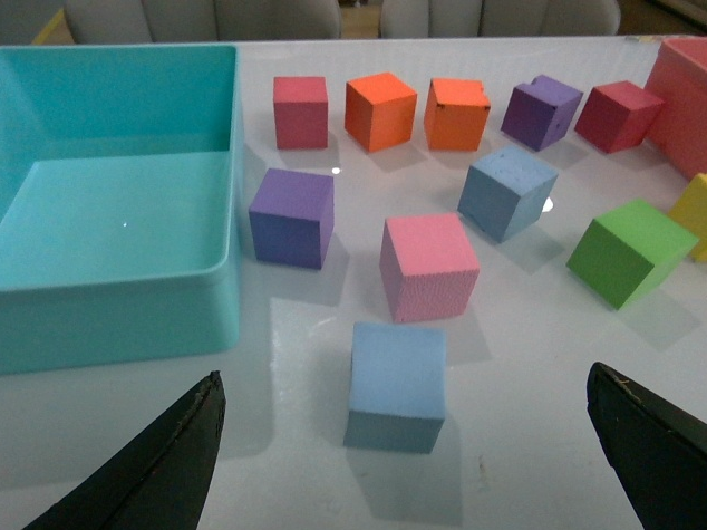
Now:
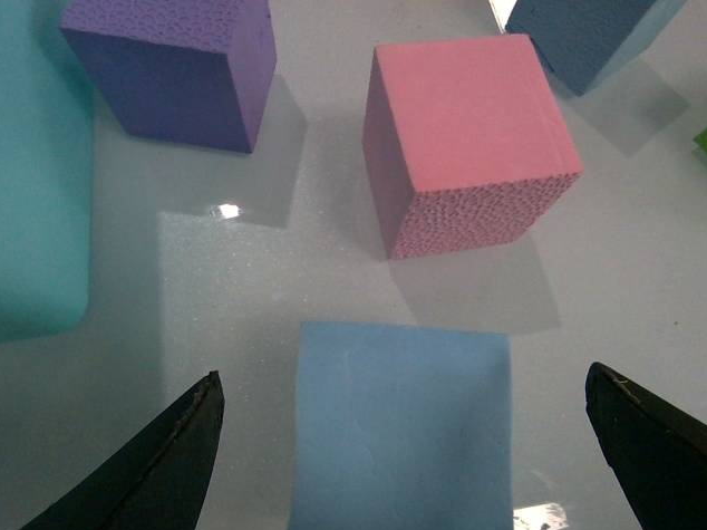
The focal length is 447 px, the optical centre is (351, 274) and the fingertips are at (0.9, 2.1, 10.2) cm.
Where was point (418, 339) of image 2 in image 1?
[405, 332]
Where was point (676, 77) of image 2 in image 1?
[557, 235]
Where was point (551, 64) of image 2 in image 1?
[483, 227]
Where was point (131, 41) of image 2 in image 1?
[277, 216]
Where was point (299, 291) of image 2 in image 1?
[345, 338]
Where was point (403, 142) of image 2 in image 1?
[398, 256]
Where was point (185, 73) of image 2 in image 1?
[298, 230]
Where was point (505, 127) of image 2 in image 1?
[444, 250]
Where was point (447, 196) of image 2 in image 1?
[418, 279]
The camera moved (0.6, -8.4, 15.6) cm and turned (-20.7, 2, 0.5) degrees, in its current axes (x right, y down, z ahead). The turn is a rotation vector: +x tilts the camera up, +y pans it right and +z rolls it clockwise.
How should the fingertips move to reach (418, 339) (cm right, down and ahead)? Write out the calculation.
Same point in image 1: (405, 332)
Lens distortion: small
Without the rotation = (405, 332) rotated by (20.7, -2, -0.5) degrees = (390, 168)
Disparity in y = 168 − 339 = -171 px
Pixels from centre = 168 − 274 = -106 px
Depth = (focal length × move down − pixels from centre × move ahead) / disparity = (447 × (-8.4) − (-106) × 15.6) / (-171) = (-3754.8 − (-1653.6)) / (-171) = -2101.2 / (-171) = 12.3 cm
Right of the camera = (x − centre x) × depth / focal length = (418 − 351) × 12.3 / 447 = 1.8 cm
Down from the camera = (y − centre y) × depth / focal length = (339 − 274) × 12.3 / 447 = 1.8 cm
Offset = (right, down, depth) − fingertips = (1.8, 1.8, 12.3) − (0.9, 2.1, 10.2) = (0.9, -0.3, 2.1) cm
Would the fingertips close on that exact spot? no
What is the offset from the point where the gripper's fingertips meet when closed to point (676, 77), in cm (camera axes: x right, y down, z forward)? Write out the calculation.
Same point in image 1: (557, 235)
Lens distortion: small
Without the rotation = (557, 235) rotated by (20.7, -2, -0.5) degrees = (558, 59)
Disparity in x = 558 − 676 = -118 px
Pixels from centre = 558 − 351 = 207 px
Depth = (focal length × move right − pixels from centre × move ahead) / disparity = (447 × 0.6 − 207 × 15.6) / (-118) = (268.2 − 3229.2) / (-118) = -2961 / (-118) = 25.1 cm
Right of the camera ≈ 18.5 cm
Down from the camera ≈ -11.2 cm
Offset = (right, down, depth) − fingertips = (18.5, -11.2, 25.1) − (0.9, 2.1, 10.2) = (17.6, -13.3, 14.9) cm
Would the fingertips close on that exact spot? no
